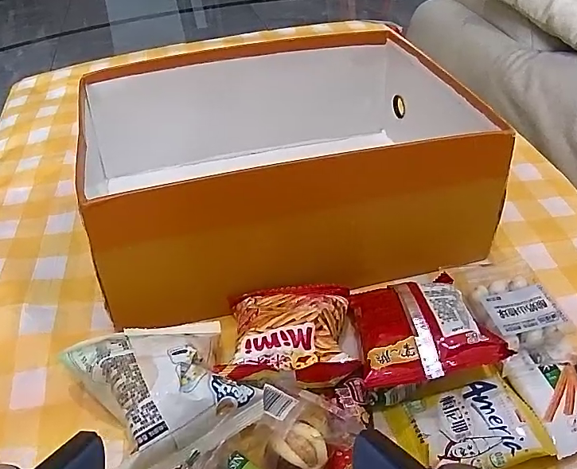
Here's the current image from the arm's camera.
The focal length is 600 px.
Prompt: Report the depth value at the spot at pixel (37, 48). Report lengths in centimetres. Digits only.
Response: 214.1

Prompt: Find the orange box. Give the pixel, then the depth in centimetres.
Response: (296, 215), 37.2 cm

